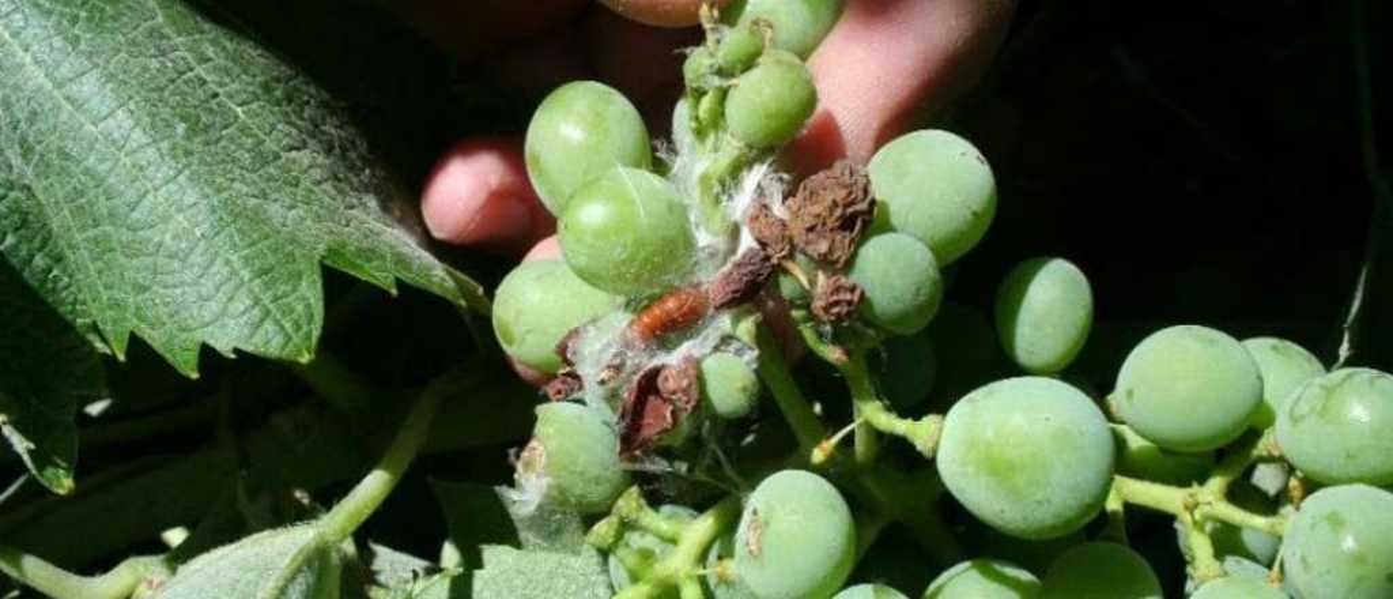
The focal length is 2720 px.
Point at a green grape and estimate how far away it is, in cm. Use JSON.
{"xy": [1029, 456], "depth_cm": 25.3}
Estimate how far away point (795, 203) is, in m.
0.261
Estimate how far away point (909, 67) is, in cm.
29.1
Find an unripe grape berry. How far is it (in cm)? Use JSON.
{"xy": [1188, 390], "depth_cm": 26.4}
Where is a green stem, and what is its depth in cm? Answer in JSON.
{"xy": [384, 471], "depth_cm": 29.9}
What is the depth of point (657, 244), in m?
0.260
